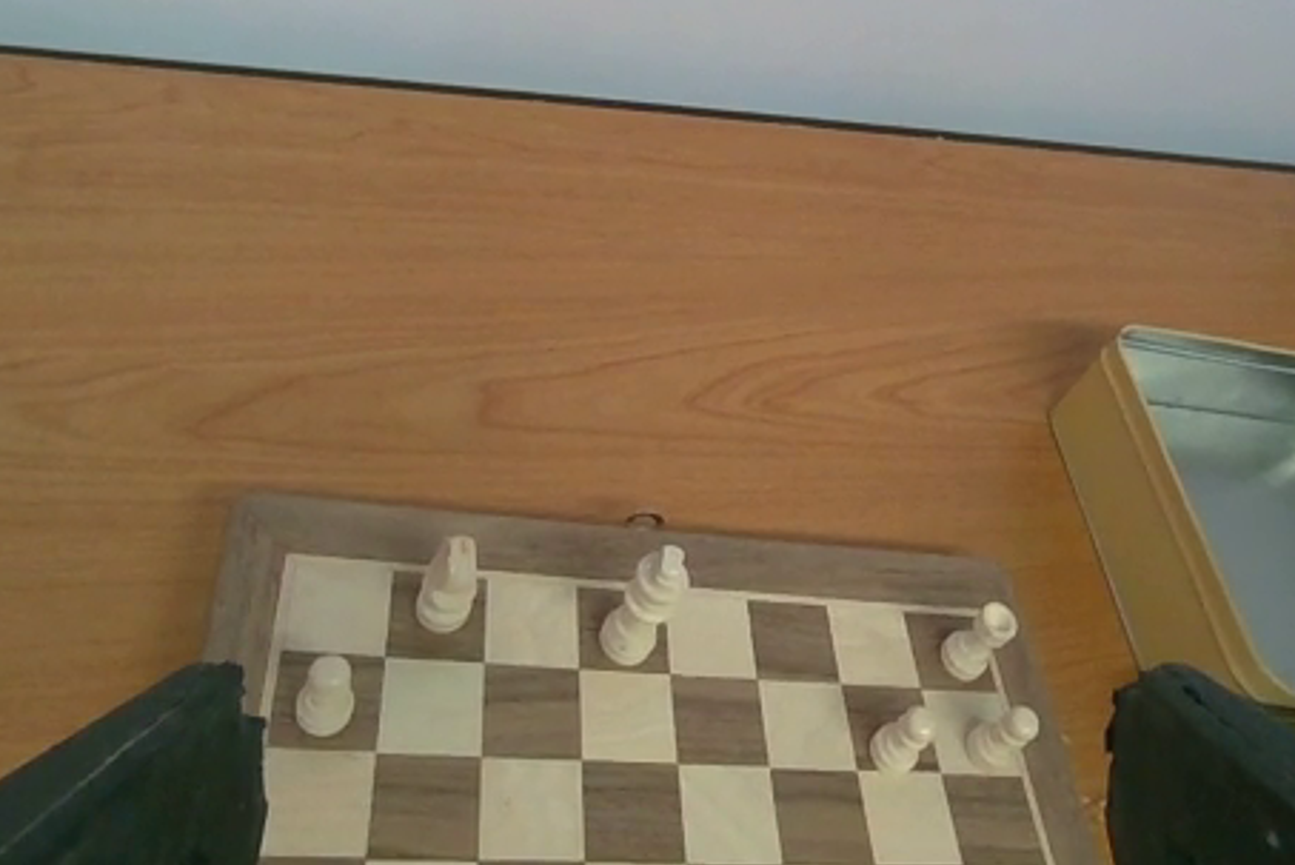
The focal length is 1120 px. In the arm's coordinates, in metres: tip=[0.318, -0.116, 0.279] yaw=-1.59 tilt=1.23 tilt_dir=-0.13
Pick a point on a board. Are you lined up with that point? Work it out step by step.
Board: pixel (540, 826)
Spot straight below the gripper: below the image
Gap right in the image ≈ 0.030 m
Gap up in the image ≈ 0.083 m
Image right, in the arm's axes = (cos(yaw), sin(yaw)) = (cos(-1.59), sin(-1.59)) = (-0.019, -1.000)
Image up, in the arm's axes = (-sin(yaw), cos(yaw)) = (1.000, -0.019)
Move = gap right · image right + gap up · image up = 0.030 · (-0.019, -1.000) + 0.083 · (1.000, -0.019) = (0.082, -0.032) m
Goal = tip + move = (0.318, -0.116) + (0.082, -0.032) = (0.400, -0.148) m
Length of the move = √(0.082² + (-0.032)²) = 0.088 m
Lined up (within 0.02 m)? 0.088 ≥ 0.02, so no
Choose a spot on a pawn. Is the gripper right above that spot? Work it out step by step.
Pawn: pixel (905, 735)
Spot straight below the gripper: below the image
Gap right in the image ≈ 0.141 m
Gap up in the image ≈ 0.115 m
Image right, in the arm's axes = (cos(yaw), sin(yaw)) = (cos(-1.59), sin(-1.59)) = (-0.019, -1.000)
Image up, in the arm's axes = (-sin(yaw), cos(yaw)) = (1.000, -0.019)
Move = gap right · image right + gap up · image up = 0.141 · (-0.019, -1.000) + 0.115 · (1.000, -0.019) = (0.112, -0.143) m
Goal = tip + move = (0.318, -0.116) + (0.112, -0.143) = (0.430, -0.259) m
Length of the move = √(0.112² + (-0.143)²) = 0.182 m
Lined up (within 0.02 m)? 0.182 ≥ 0.02, so no
